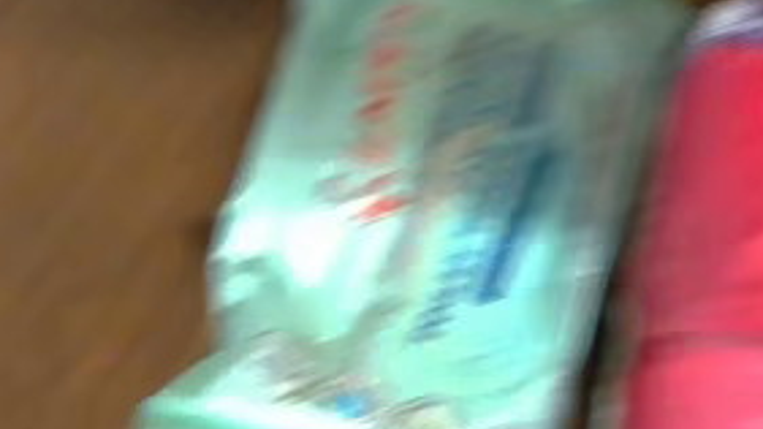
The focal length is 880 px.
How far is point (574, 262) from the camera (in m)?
0.164
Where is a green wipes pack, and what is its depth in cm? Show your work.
Location: (419, 229)
Edge pixels: (244, 162), (603, 281)
Size in the image = sqrt((603 - 244)^2 + (281 - 162)^2) = 378 px
Actual size: about 7.4 cm
Depth = focal length * actual size / size in the image = 880 * 7.4 / 378 = 17.2 cm
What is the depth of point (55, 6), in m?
0.220
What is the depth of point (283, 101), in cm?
17.7
